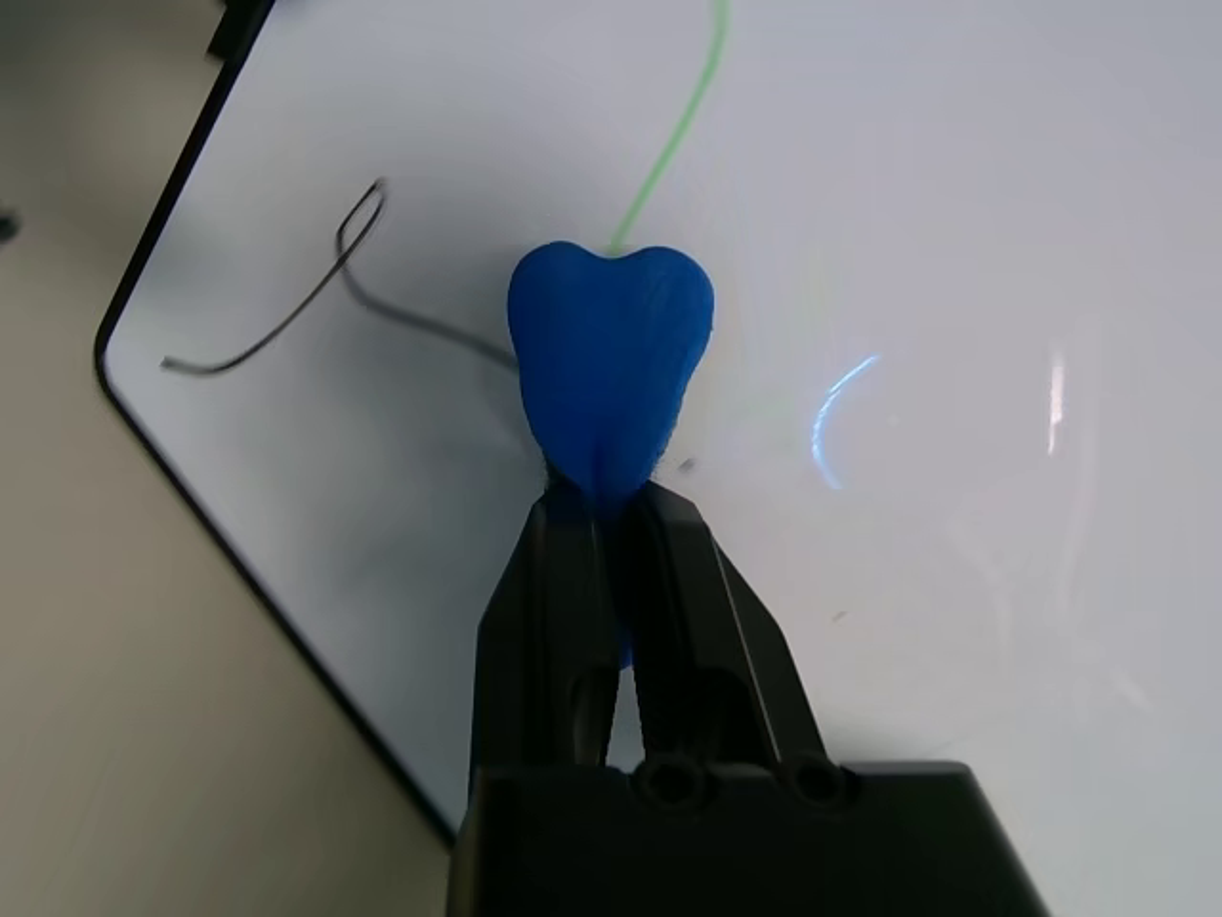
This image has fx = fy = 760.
true length of the eraser: 40 mm
the eraser aperture needed: 28 mm
